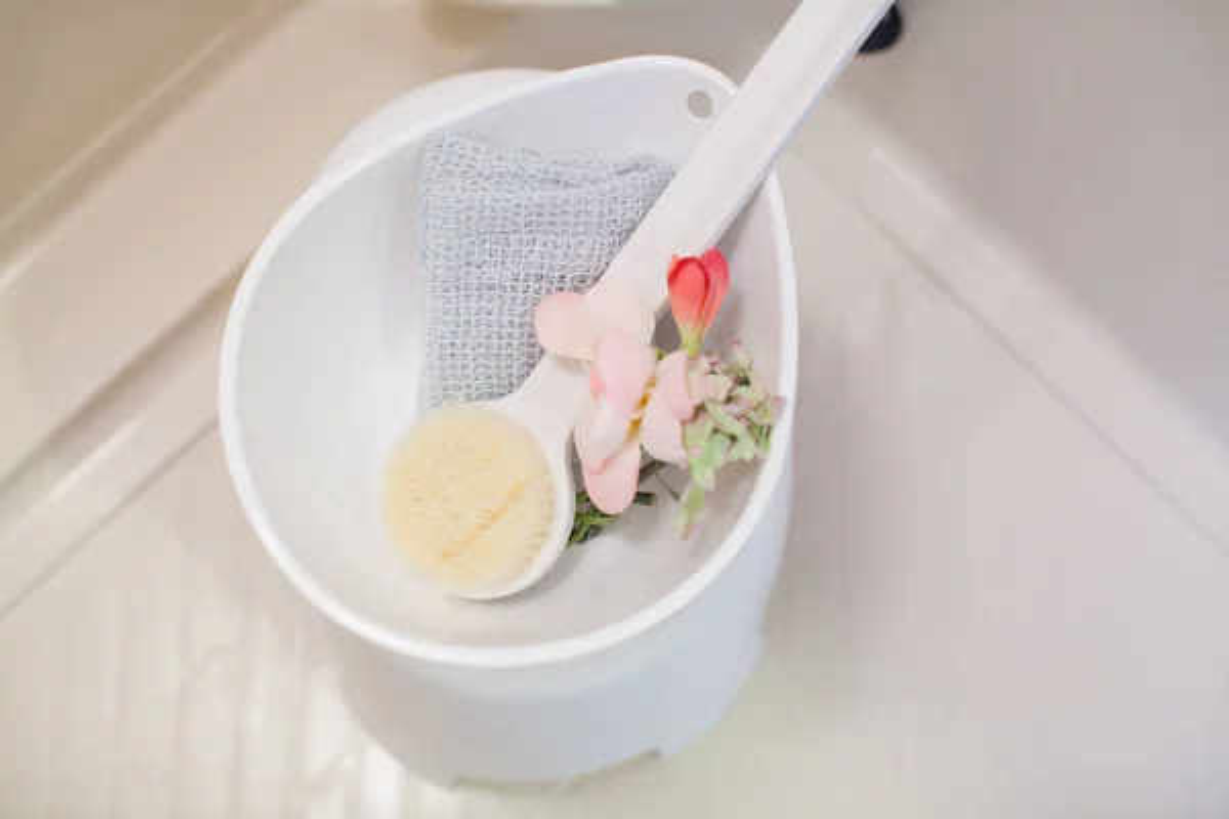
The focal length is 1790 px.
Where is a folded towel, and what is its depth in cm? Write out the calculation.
Location: (513, 252)
Edge pixels: (418, 402), (578, 160)
Size in pixels = √((578 - 418)² + (402 - 160)²) = 290 px
Physical size ≈ 12.7 cm
Depth = focal length × physical size / size in pixels = 1790 × 12.7 / 290 = 78.4 cm
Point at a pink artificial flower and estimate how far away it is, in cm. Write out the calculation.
Location: (617, 388)
Edge pixels: (595, 287), (629, 504)
Size in pixels = √((629 - 595)² + (504 - 287)²) = 220 px
Physical size ≈ 8.9 cm
Depth = focal length × physical size / size in pixels = 1790 × 8.9 / 220 = 72.4 cm
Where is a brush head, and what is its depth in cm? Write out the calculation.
Location: (470, 500)
Edge pixels: (451, 406), (488, 596)
Size in pixels = √((488 - 451)² + (596 - 406)²) = 194 px
Physical size ≈ 8.2 cm
Depth = focal length × physical size / size in pixels = 1790 × 8.2 / 194 = 75.7 cm
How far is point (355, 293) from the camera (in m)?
0.832
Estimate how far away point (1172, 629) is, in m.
1.001
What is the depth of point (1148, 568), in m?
1.011
